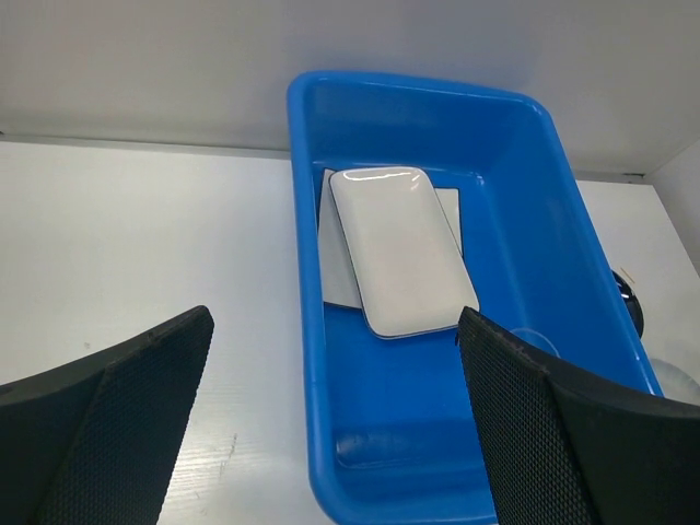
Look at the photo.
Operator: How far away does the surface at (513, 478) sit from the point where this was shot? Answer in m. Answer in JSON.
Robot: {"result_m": 0.098}
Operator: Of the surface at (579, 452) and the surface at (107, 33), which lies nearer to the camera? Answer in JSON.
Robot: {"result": "surface at (579, 452)"}
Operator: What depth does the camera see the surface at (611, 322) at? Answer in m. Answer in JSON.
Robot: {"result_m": 0.485}
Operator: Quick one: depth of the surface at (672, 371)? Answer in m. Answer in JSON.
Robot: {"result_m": 0.637}
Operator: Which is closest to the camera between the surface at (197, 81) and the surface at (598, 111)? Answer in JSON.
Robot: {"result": "surface at (197, 81)"}
